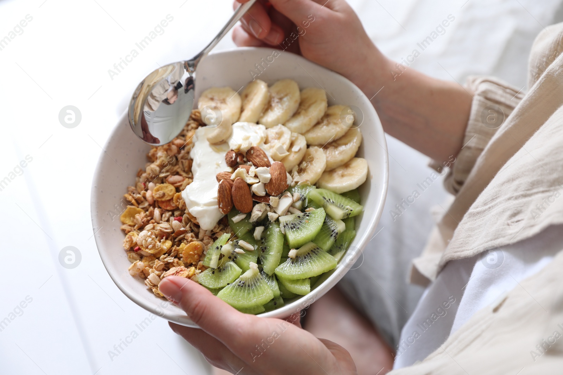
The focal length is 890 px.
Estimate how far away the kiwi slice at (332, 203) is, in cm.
56.1
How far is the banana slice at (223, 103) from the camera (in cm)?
60.1
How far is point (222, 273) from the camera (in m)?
0.543
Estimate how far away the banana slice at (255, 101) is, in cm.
59.3
